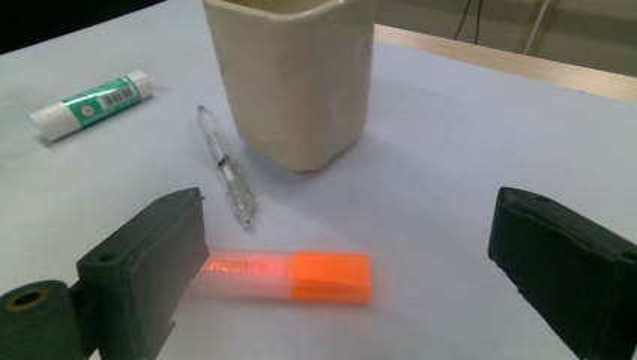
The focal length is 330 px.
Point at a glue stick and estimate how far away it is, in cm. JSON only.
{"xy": [83, 108], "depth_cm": 27.3}
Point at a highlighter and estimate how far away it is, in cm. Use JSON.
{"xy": [293, 276], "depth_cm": 16.1}
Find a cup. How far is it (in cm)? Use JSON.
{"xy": [293, 44], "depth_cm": 16.0}
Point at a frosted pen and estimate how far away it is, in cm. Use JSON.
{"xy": [239, 194], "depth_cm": 21.0}
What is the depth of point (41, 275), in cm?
18.3
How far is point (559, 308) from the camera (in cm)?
7.2
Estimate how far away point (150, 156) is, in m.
0.253
